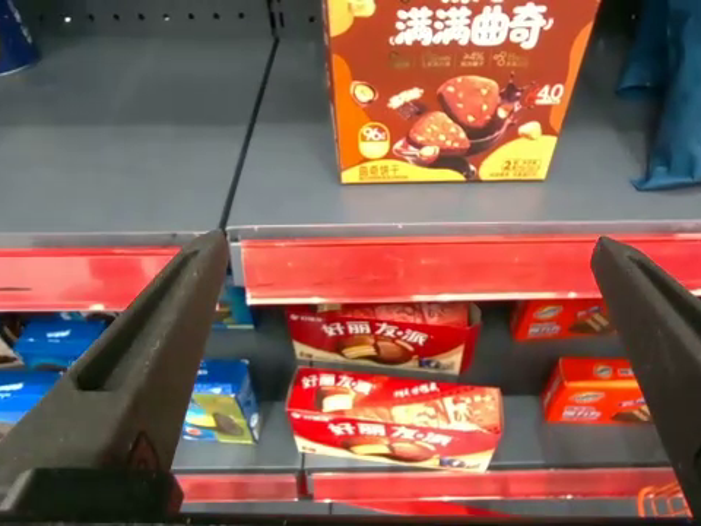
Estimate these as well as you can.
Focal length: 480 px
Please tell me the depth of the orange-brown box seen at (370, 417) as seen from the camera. Close to 20.4 in.
